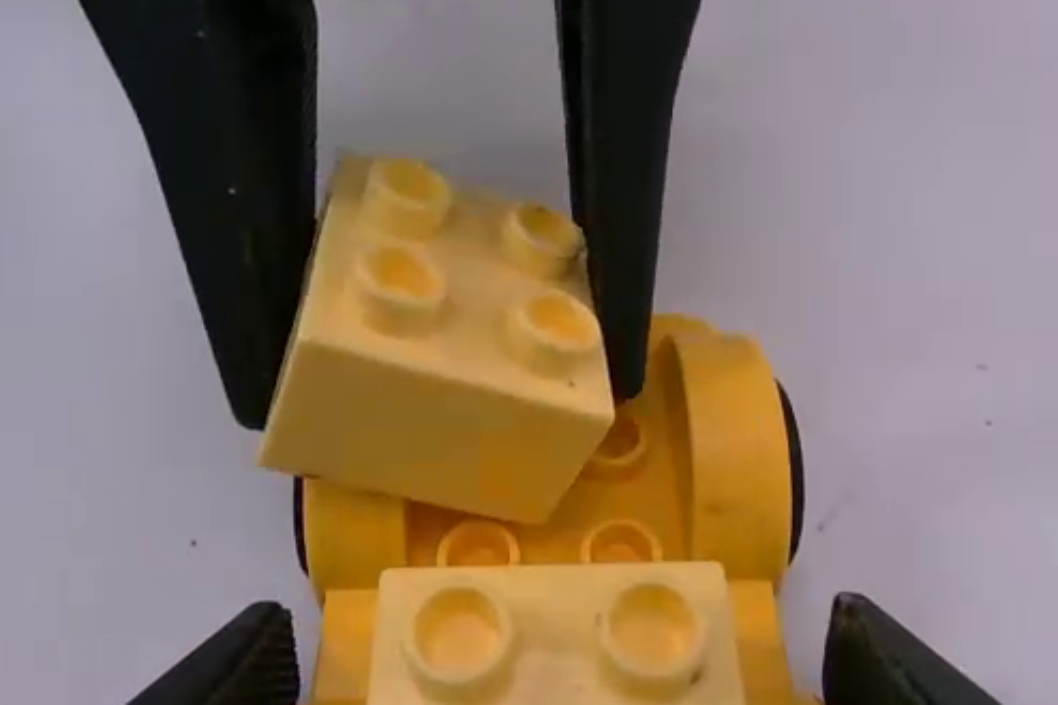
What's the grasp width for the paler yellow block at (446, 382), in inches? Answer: 1.2 in
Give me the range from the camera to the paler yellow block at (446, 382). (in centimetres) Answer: 8.0 cm
